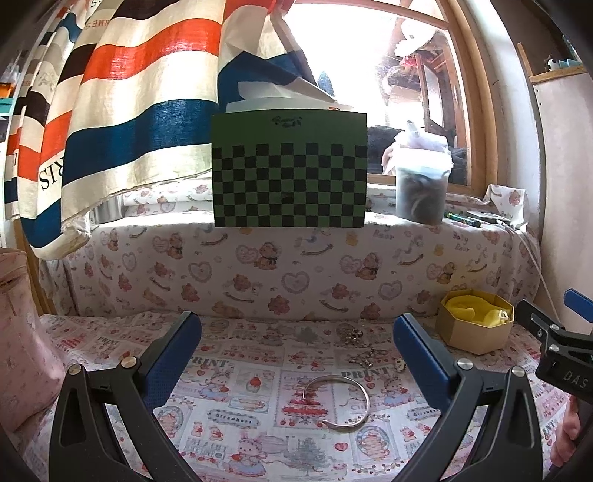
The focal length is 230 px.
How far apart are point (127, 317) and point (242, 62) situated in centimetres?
40.0

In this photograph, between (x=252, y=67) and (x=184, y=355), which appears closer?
(x=184, y=355)

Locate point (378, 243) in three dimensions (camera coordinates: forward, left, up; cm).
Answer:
(27.3, -10.5, 0.5)

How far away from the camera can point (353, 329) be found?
283 millimetres

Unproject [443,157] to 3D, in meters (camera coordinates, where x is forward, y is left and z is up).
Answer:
(0.247, -0.203, 0.124)

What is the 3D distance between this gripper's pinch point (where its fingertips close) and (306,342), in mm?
155

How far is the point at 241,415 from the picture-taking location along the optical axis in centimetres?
15.2

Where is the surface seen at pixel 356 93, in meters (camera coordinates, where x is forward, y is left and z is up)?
(1.055, -0.350, 0.880)

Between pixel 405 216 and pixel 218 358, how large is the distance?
0.305 meters

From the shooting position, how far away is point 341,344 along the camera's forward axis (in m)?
0.258

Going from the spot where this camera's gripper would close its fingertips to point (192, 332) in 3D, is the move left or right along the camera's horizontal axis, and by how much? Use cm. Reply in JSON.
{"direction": "left", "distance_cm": 4.7}

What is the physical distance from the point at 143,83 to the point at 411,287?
1.561 feet

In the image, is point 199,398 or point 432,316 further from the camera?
point 432,316

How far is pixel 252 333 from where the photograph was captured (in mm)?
272

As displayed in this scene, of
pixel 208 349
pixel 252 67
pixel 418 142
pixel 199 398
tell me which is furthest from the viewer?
pixel 418 142

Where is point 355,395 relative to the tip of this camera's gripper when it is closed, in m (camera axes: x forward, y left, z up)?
(0.049, -0.058, -0.106)

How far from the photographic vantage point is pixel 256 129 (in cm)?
21.3

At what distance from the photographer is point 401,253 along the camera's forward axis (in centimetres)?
27.6

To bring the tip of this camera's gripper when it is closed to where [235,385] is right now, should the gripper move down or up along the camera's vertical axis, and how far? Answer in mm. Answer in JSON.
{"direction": "down", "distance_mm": 99}

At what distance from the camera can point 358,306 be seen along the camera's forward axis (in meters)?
0.300

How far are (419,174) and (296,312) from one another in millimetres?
256

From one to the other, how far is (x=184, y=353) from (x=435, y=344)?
0.345 ft

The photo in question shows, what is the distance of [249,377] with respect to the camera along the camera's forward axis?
0.653ft

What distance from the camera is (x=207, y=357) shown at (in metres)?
0.221

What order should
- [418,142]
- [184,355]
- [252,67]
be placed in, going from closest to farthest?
[184,355]
[252,67]
[418,142]

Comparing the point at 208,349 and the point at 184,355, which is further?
the point at 208,349

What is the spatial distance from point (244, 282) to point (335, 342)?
0.140 metres
